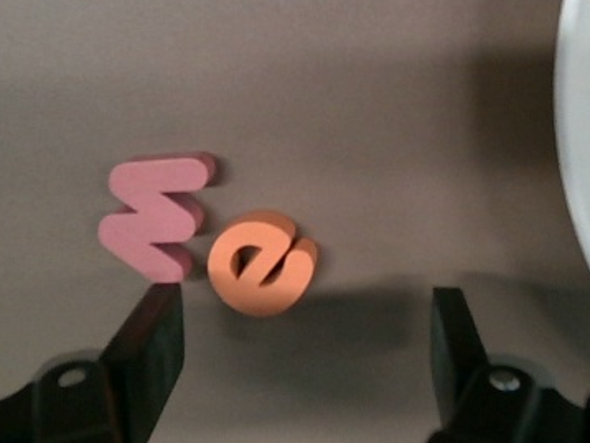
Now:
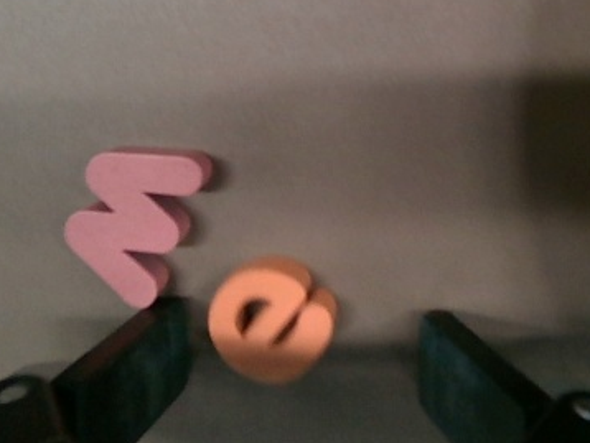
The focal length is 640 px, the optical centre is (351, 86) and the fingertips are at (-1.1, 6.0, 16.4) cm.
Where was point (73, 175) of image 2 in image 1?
[94, 172]
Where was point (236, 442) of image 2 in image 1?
[232, 367]
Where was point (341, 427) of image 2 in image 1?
[322, 351]
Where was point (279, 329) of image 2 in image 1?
[267, 271]
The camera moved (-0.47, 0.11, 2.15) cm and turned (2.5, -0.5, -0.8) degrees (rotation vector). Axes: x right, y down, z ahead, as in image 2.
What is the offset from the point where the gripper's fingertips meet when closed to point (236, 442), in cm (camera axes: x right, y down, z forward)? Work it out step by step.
In image 1: (232, 367)
Lens distortion: small
Corrected for the turn = (232, 367) rotated by (-2.5, 0.5, 0.8) degrees = (231, 399)
Parallax in y = 399 - 442 = -43 px
Pixels from centre = 399 - 86 = 313 px
Depth = (focal length * move down - pixels from centre * move ahead) / parallax = (640 * 0.11 - 313 * 2.15) / (-43) = (70.4 - 672.95) / (-43) = -602.55 / (-43) = 14.0 cm
Right of the camera = (x - centre x) * depth / focal length = (236 - 351) * 14.0 / 640 = -2.5 cm
Down from the camera = (y - centre y) * depth / focal length = (442 - 86) * 14.0 / 640 = 7.8 cm
Offset = (right, down, depth) - fingertips = (-2.5, 7.8, 14.0) - (-1.1, 6.0, 16.4) = (-1.4, 1.8, -2.4) cm
Between the fingers? maybe
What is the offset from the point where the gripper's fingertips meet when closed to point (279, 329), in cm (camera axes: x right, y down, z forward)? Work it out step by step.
In image 1: (267, 271)
Lens distortion: small
Corrected for the turn = (267, 271) rotated by (-2.5, 0.5, 0.8) degrees = (269, 300)
Parallax in y = 300 - 329 = -29 px
Pixels from centre = 300 - 86 = 214 px
Depth = (focal length * move down - pixels from centre * move ahead) / parallax = (640 * 0.11 - 214 * 2.15) / (-29) = (70.4 - 460.1) / (-29) = -389.7 / (-29) = 13.4 cm
Right of the camera = (x - centre x) * depth / focal length = (279 - 351) * 13.4 / 640 = -1.5 cm
Down from the camera = (y - centre y) * depth / focal length = (329 - 86) * 13.4 / 640 = 5.1 cm
Offset = (right, down, depth) - fingertips = (-1.5, 5.1, 13.4) - (-1.1, 6.0, 16.4) = (-0.4, -0.9, -3.0) cm
Between the fingers? maybe
